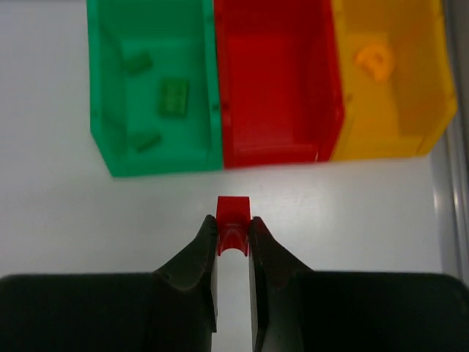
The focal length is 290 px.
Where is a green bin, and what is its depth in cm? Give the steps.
Location: (100, 110)
Edges: (90, 89), (218, 84)
Apparent size = sqrt((218 - 90)^2 + (89 - 84)^2) = 128 px
Actual size: about 11.9 cm
Depth = focal length * actual size / apparent size = 290 * 11.9 / 128 = 27.0 cm
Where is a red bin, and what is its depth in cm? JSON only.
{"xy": [278, 81], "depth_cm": 36.0}
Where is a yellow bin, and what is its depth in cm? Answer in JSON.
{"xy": [414, 96], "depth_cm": 33.9}
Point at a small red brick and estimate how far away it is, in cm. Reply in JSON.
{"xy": [233, 214], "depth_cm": 14.0}
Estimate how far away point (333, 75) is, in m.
0.286
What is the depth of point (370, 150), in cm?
32.1
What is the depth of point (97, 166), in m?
0.337
